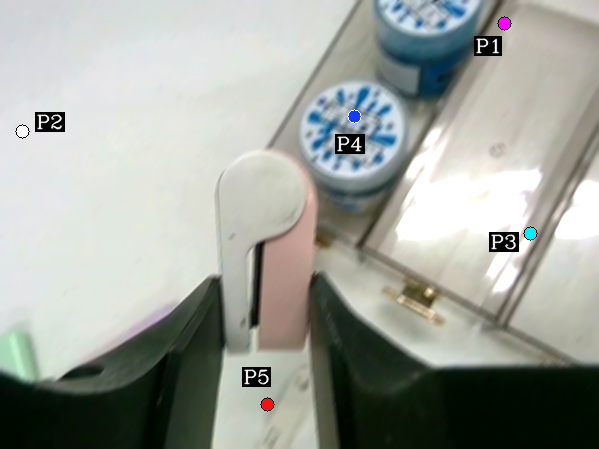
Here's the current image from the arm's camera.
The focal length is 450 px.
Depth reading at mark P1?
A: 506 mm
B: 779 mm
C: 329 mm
C

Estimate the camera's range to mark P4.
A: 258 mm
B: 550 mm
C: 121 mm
A

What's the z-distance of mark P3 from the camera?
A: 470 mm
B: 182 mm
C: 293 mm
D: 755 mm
C

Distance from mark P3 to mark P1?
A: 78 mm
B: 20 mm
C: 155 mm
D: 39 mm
C

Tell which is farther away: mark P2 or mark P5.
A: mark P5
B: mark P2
B

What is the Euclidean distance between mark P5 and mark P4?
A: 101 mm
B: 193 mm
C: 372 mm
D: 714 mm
B

